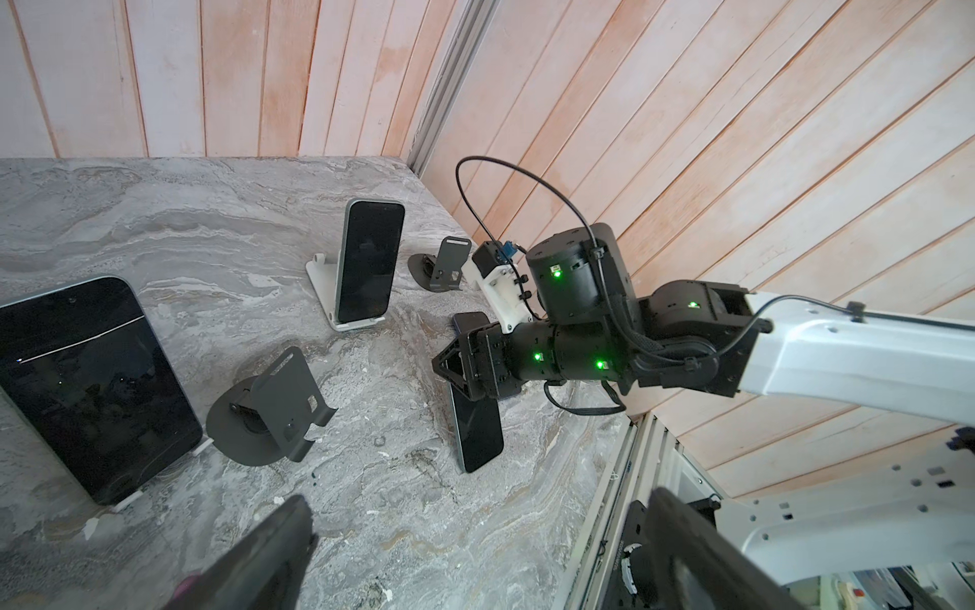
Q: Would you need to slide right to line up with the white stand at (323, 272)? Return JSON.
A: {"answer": false}
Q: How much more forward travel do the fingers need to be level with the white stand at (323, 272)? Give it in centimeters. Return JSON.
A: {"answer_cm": 38.1}
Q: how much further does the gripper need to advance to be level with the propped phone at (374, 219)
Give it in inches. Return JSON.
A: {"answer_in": 12.8}
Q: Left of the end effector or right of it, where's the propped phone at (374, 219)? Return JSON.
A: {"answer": "left"}
